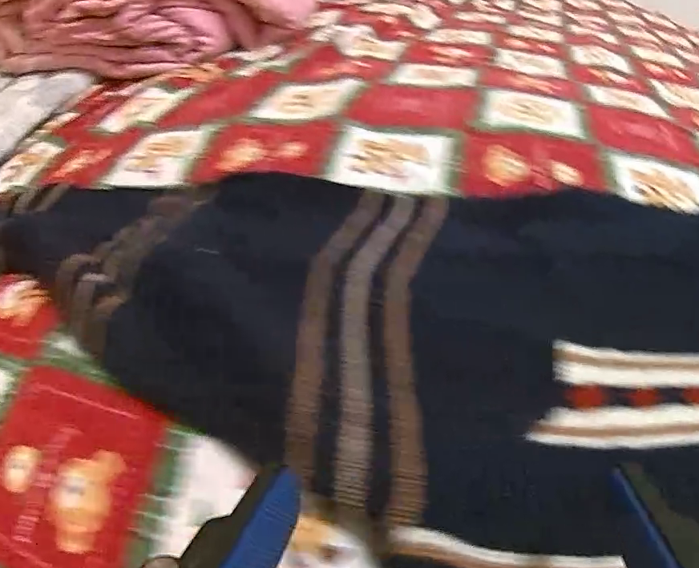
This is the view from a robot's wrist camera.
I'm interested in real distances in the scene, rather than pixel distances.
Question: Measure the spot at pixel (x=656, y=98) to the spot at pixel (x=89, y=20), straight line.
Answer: about 0.712m

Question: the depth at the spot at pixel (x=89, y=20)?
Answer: about 0.523m

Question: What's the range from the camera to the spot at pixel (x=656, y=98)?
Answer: about 0.447m

